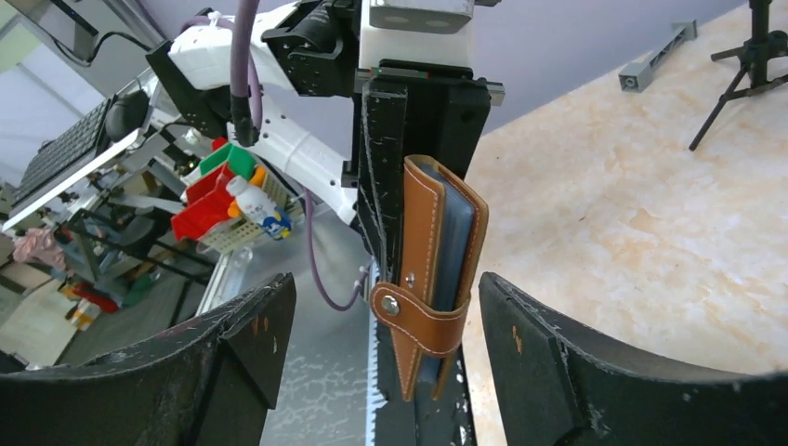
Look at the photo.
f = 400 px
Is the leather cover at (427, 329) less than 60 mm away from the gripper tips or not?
Yes
